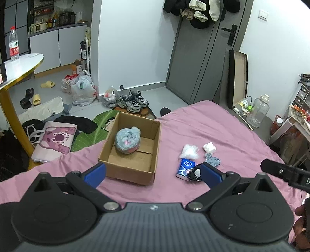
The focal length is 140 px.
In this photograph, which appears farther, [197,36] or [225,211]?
[197,36]

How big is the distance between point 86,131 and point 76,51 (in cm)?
162.9

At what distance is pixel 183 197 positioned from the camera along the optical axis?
0.391m

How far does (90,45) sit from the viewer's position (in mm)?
1193

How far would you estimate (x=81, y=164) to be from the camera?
16.05 inches

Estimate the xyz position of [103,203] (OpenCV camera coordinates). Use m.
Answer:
(-0.024, 0.036, 0.060)

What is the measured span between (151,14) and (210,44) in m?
0.642

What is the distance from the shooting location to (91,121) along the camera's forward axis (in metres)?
1.146

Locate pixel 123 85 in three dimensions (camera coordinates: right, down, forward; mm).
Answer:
(-326, -473, 1483)

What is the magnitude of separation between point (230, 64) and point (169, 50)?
37.58 inches

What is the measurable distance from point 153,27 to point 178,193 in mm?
1452

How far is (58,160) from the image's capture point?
0.401m

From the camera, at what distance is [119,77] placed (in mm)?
1386

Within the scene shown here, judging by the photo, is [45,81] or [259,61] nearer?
[259,61]

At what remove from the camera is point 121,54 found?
1.225m

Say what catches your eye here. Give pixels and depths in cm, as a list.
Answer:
- pink bed [222,131]: 62.8 cm

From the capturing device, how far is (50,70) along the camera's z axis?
172.4 centimetres

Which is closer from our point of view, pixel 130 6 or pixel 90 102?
pixel 130 6
